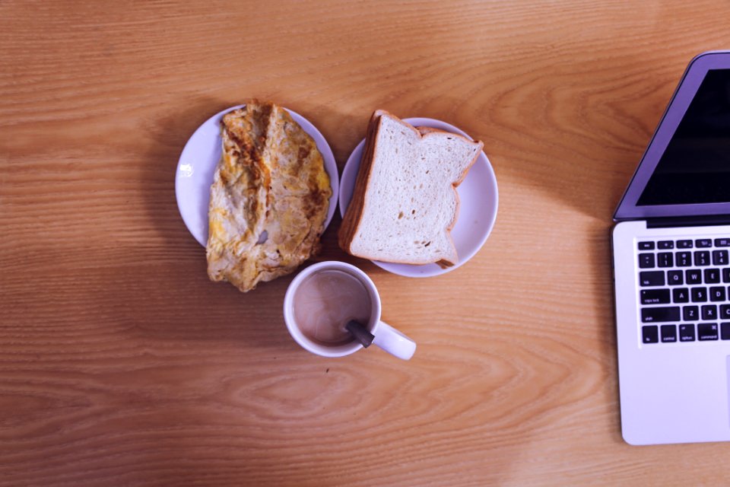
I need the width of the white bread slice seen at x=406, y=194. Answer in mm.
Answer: 104 mm
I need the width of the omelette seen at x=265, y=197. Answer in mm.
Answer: 117 mm
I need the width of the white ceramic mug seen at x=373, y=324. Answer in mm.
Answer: 82 mm
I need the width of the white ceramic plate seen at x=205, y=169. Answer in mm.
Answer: 158 mm
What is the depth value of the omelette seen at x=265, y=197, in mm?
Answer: 651 mm
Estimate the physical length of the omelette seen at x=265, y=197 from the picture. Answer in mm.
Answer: 183 mm
